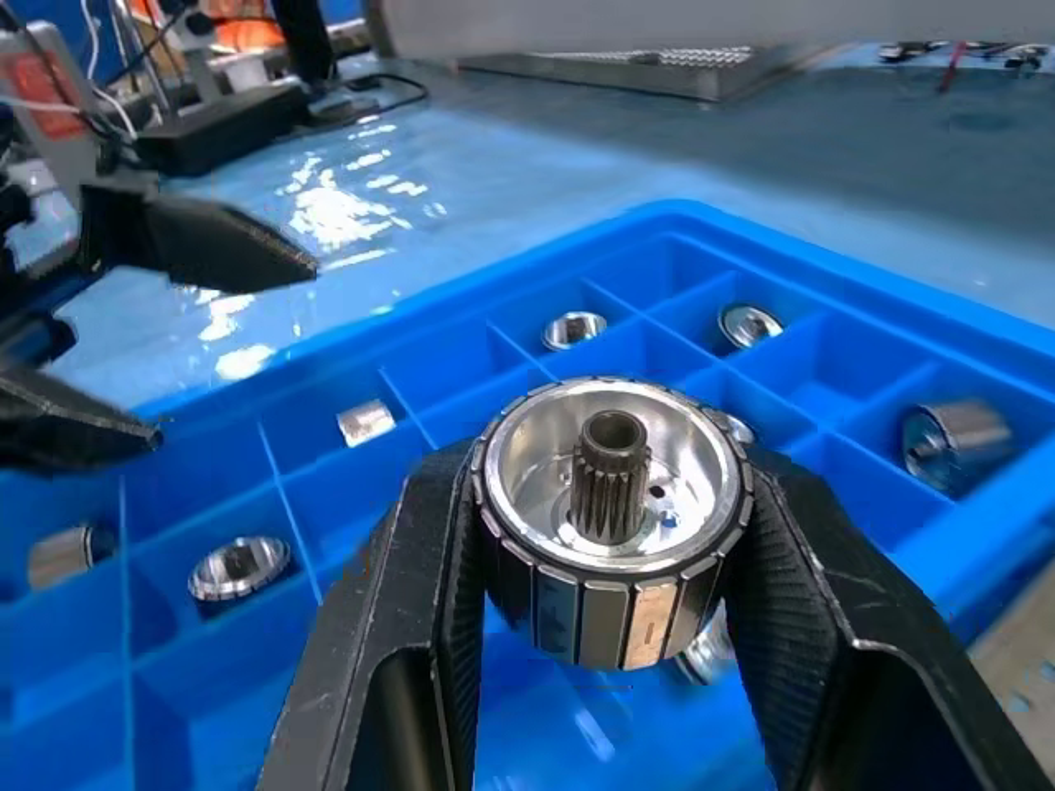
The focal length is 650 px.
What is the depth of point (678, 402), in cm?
8.7
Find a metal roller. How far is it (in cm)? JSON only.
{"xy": [605, 513], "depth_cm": 7.6}
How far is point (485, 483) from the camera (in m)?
0.080
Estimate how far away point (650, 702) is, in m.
0.169
